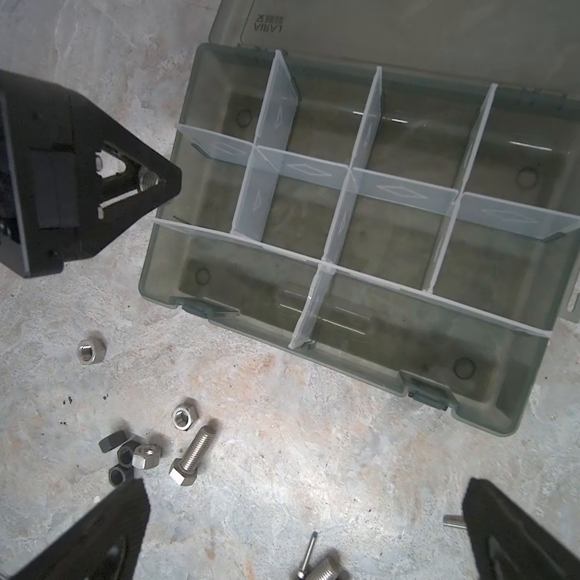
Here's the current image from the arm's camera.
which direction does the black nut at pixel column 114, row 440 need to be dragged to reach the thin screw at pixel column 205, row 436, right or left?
right
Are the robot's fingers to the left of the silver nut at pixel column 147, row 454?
No.
